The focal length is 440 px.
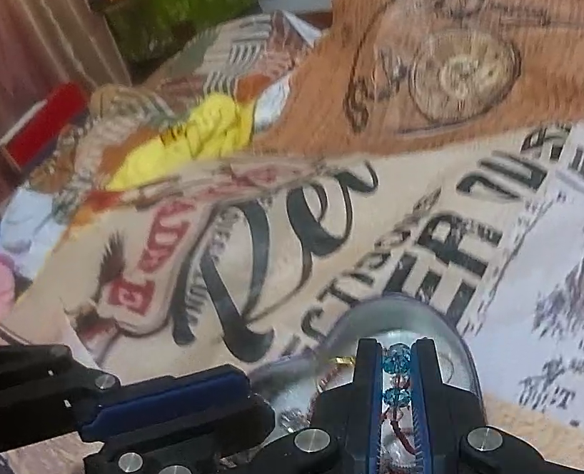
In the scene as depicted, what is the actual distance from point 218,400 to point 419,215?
0.161 metres

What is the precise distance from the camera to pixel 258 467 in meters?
0.073

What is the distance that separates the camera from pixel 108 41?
1.606 meters

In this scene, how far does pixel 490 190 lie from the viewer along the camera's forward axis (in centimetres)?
23.7

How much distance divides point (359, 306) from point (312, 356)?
30 mm

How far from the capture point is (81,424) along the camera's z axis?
0.117 meters

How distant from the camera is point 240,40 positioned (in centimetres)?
99.5

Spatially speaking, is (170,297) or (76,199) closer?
(170,297)

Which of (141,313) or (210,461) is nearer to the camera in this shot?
(210,461)

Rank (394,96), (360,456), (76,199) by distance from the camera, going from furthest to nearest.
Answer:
1. (76,199)
2. (394,96)
3. (360,456)

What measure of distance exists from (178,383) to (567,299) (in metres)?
0.177

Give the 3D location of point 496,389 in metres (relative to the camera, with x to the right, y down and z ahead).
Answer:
(0.087, 0.068, 0.170)

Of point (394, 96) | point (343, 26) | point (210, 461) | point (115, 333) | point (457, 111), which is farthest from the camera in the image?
point (343, 26)

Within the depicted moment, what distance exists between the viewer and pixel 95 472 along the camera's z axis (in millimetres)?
98

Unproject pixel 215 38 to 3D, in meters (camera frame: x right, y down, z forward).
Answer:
(-0.220, -0.513, 1.067)

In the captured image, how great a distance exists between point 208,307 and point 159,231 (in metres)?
0.081

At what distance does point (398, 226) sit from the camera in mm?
255

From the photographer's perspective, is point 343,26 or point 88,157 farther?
point 88,157

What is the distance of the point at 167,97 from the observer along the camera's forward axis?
3.134 feet

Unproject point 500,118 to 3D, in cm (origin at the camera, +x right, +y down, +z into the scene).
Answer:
(19.5, -11.6, 37.6)

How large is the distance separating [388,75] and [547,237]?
0.335m

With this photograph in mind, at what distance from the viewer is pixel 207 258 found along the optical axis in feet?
0.936

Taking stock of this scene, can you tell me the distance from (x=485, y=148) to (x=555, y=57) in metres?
0.194
